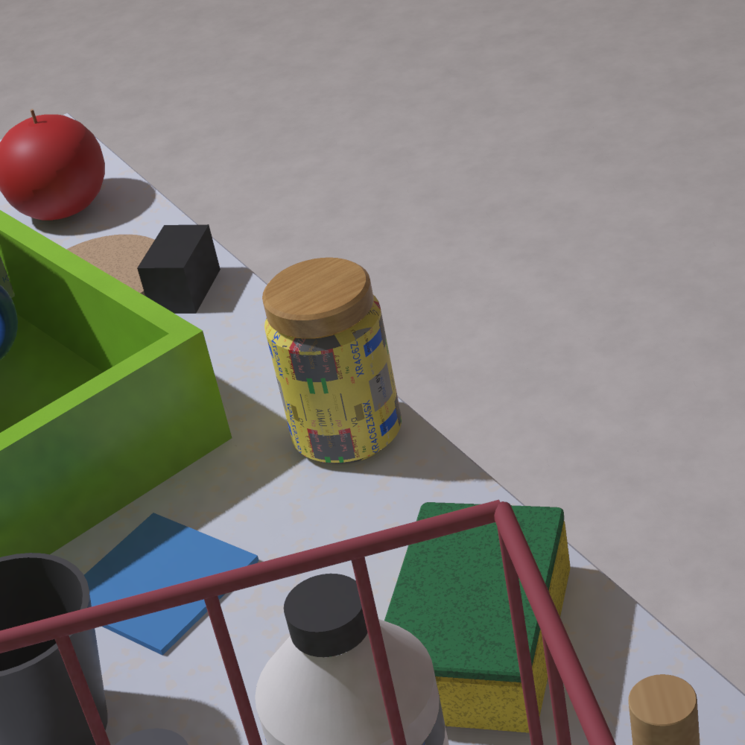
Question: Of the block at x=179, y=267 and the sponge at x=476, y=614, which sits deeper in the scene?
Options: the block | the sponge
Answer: the block

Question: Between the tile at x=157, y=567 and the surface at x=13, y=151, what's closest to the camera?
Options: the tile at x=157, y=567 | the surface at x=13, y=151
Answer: the tile at x=157, y=567

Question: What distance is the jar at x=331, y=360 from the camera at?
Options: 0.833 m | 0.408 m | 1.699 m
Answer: 0.833 m

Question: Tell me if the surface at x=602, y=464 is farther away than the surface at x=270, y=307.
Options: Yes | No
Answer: Yes

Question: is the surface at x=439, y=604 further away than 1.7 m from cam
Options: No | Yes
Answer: No

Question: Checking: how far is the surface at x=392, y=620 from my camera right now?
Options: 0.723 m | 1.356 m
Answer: 0.723 m

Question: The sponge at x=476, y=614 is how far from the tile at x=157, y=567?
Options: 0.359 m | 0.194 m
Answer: 0.194 m

